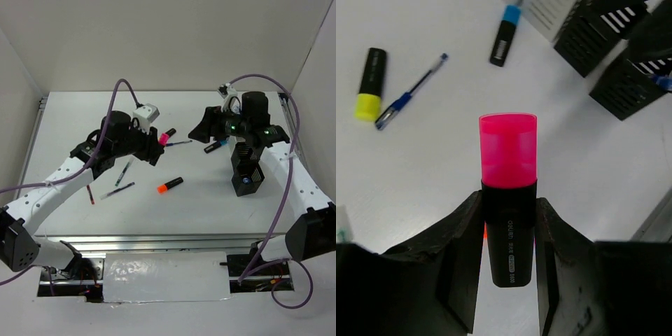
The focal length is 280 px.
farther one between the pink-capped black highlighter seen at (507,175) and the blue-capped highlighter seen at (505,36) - The blue-capped highlighter
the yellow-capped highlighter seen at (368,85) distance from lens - 374 mm
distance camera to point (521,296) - 370 mm
